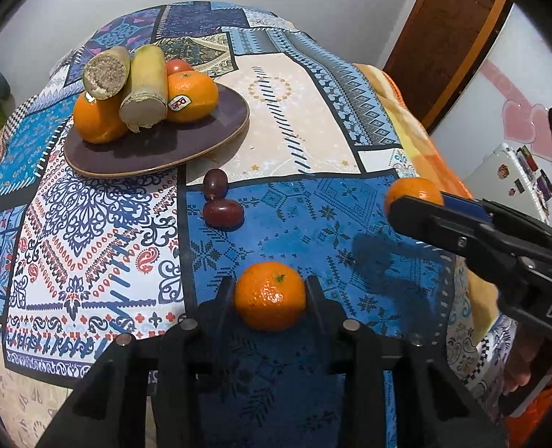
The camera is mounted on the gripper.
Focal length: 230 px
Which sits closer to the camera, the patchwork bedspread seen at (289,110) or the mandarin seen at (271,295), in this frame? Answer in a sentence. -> Comparing the patchwork bedspread seen at (289,110) and the mandarin seen at (271,295), the smaller distance from the camera belongs to the mandarin.
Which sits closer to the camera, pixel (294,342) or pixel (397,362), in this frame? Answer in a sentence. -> Comparing pixel (294,342) and pixel (397,362), the smaller distance from the camera belongs to pixel (397,362).
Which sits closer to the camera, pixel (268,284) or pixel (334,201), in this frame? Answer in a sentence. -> Comparing pixel (268,284) and pixel (334,201), the smaller distance from the camera belongs to pixel (268,284).
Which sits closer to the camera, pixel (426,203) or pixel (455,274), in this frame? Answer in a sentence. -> Comparing pixel (426,203) and pixel (455,274), the smaller distance from the camera belongs to pixel (426,203).
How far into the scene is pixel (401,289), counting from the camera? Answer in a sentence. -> The distance from the camera to pixel (401,289) is 14.3 centimetres.
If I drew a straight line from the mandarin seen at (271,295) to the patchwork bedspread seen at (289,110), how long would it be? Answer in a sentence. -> Taking depth into account, the mandarin seen at (271,295) and the patchwork bedspread seen at (289,110) are 21.1 centimetres apart.
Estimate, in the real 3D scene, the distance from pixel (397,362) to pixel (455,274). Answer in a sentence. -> In the real scene, pixel (397,362) and pixel (455,274) are separated by 14.8 centimetres, point to point.
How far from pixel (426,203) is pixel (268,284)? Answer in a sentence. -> The segment joining pixel (268,284) and pixel (426,203) has a length of 8.2 centimetres.
